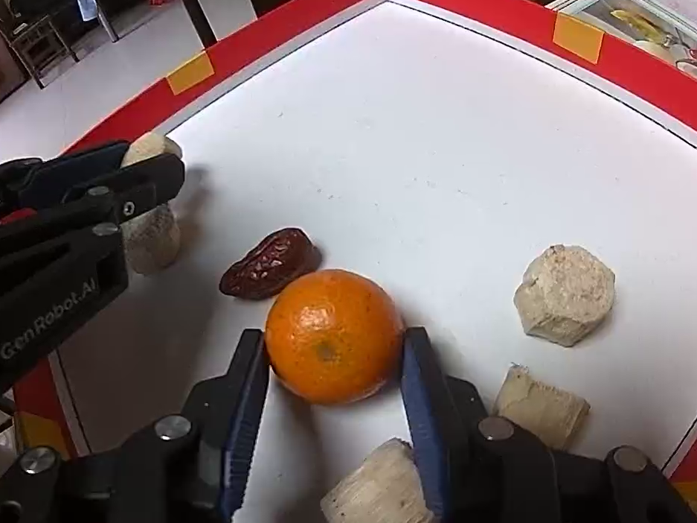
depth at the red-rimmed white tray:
17.6 cm
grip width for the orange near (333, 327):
3.3 cm
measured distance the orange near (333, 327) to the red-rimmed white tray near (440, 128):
10.5 cm
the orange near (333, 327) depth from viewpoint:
10.4 cm
